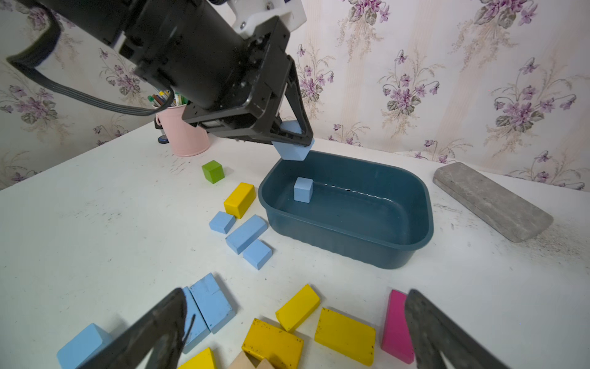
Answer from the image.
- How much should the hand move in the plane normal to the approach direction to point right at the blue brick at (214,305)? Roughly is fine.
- left 4 inches, then down 6 inches
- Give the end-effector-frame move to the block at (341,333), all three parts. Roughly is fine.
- right 2 inches, then down 6 inches, then forward 3 inches
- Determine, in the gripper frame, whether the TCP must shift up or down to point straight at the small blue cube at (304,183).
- down
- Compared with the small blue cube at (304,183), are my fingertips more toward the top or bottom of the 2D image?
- bottom
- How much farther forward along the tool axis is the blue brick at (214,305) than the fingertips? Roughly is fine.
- 4 inches
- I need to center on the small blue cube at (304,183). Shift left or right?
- right
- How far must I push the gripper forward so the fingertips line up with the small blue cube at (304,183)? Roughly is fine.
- 11 inches
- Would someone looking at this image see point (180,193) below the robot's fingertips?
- no
